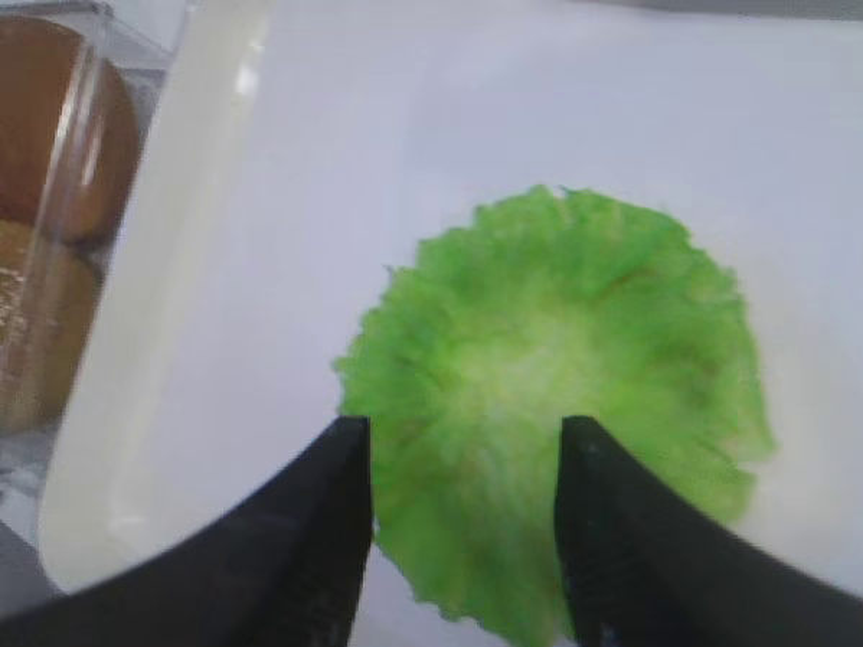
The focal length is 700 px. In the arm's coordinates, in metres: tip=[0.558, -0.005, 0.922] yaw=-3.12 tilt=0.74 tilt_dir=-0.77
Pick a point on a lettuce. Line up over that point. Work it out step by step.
Lettuce: at (574, 303)
Going straight down, the gripper lands at: (624, 448)
Error right in the image ~ -0.005 m
Error up in the image ~ 0.037 m
Image right, in the arm's axes = (cos(yaw), sin(yaw)) = (cos(-3.12), sin(-3.12)) = (-1.000, -0.022)
Image up, in the arm's axes = (-sin(yaw), cos(yaw)) = (0.022, -1.000)
Move = error right * image right + error up * image up = -0.005 * (-1.000, -0.022) + 0.037 * (0.022, -1.000) = (0.006, -0.037) m
Goal = tip + move = (0.558, -0.005) + (0.006, -0.037) = (0.564, -0.042) m
Length of the move = sqrt(0.006**2 + (-0.037)**2) = 0.037 m
Lined up already (within 0.02 m)? 0.037 >= 0.02, so no
